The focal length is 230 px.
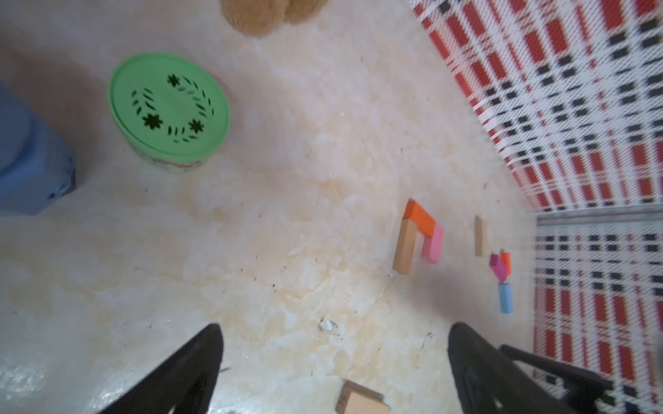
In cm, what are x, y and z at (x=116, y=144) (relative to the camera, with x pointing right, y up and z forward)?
(-16.3, 4.3, 17.3)

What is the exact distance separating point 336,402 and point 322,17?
0.445 m

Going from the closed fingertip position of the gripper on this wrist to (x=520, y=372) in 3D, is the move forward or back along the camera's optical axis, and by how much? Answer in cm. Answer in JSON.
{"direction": "back", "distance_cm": 2.9}

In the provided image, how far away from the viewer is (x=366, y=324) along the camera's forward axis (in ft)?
0.978

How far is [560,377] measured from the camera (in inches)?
8.40

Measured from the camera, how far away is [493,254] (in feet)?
1.766

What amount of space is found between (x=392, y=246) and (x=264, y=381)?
0.221 meters

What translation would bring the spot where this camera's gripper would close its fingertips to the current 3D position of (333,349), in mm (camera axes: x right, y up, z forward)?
(-2, -104, 170)

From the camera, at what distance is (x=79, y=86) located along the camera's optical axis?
6.48 inches

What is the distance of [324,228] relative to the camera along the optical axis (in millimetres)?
276

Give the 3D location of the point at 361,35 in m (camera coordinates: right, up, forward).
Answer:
(0.040, 0.243, 0.355)

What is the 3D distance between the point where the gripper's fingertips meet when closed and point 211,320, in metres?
0.153

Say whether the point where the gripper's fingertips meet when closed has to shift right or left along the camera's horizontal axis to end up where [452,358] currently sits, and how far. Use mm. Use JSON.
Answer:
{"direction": "right", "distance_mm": 46}

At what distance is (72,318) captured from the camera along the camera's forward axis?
0.497ft

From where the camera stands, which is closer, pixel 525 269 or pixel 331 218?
pixel 331 218

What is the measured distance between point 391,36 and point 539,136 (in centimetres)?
50.2

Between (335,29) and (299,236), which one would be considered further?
(335,29)

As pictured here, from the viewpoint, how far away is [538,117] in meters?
0.580

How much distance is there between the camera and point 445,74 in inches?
20.09

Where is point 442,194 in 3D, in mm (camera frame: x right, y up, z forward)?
(206, 19, 445)

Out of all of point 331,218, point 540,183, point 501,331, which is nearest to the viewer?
point 331,218

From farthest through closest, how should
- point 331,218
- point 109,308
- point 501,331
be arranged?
point 501,331, point 331,218, point 109,308

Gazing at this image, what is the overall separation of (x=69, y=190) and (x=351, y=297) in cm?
26.6

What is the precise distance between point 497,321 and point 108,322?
26.04 inches

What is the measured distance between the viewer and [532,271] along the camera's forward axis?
70.6cm

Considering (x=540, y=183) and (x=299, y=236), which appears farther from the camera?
(x=540, y=183)

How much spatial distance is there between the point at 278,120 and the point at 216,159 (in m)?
0.079
